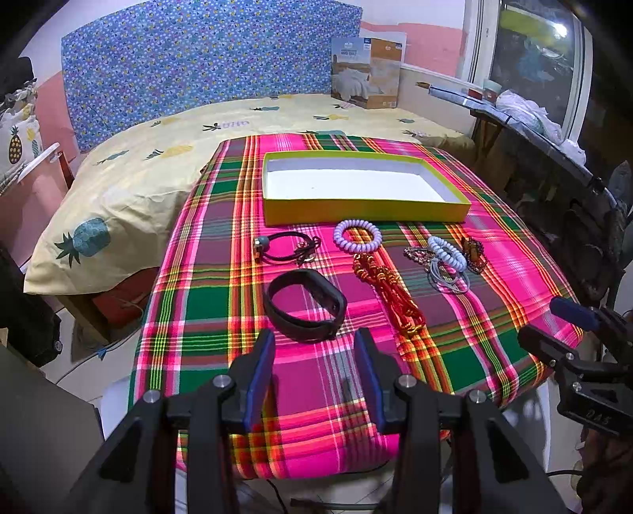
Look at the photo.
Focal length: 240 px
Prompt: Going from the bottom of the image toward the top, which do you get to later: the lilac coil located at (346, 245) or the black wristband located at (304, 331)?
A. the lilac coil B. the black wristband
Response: A

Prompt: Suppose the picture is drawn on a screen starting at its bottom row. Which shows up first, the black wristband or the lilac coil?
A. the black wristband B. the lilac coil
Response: A

